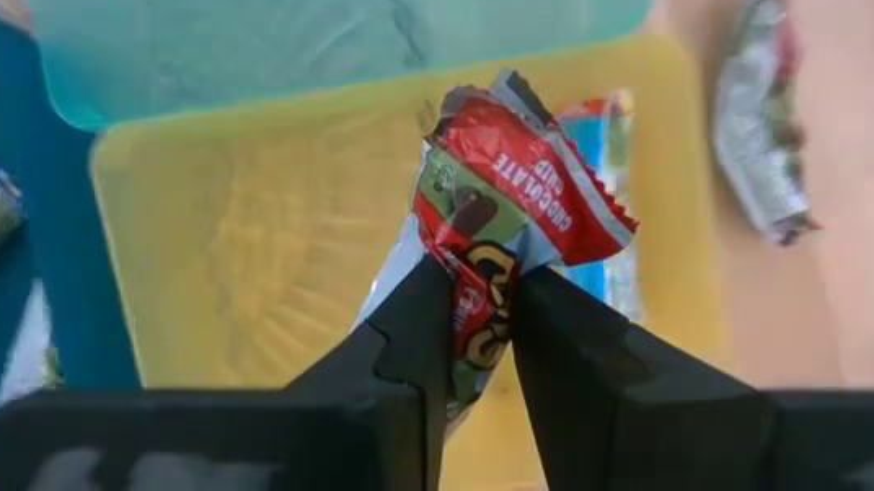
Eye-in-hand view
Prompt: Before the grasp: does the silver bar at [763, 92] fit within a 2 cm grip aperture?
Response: no

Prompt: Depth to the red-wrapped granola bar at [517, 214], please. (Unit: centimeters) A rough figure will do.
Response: 9 cm

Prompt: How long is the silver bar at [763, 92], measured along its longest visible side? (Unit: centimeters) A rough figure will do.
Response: 11 cm

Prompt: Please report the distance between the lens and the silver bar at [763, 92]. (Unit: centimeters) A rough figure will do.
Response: 25 cm

